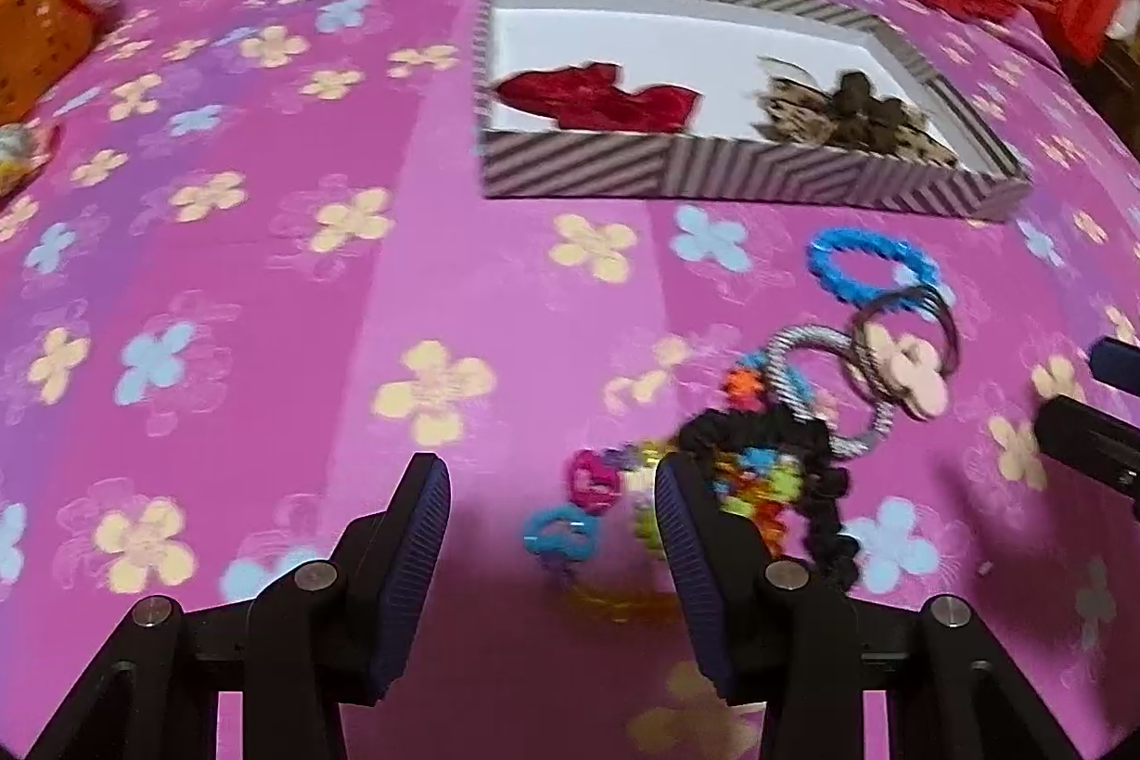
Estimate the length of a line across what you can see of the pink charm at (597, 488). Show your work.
Actual size: about 1.9 cm
Edges: (568, 464), (614, 502)
Size in pixels = sqrt((614 - 568)^2 + (502 - 464)^2) = 60 px
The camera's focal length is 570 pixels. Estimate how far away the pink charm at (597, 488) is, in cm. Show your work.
Depth = focal length * actual size / size in pixels = 570 * 1.9 / 60 = 18.1 cm
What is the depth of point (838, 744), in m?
0.043
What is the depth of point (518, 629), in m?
0.145
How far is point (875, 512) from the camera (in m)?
0.168
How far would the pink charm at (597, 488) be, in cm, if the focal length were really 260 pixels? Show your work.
Depth = focal length * actual size / size in pixels = 260 * 1.9 / 60 = 8.2 cm
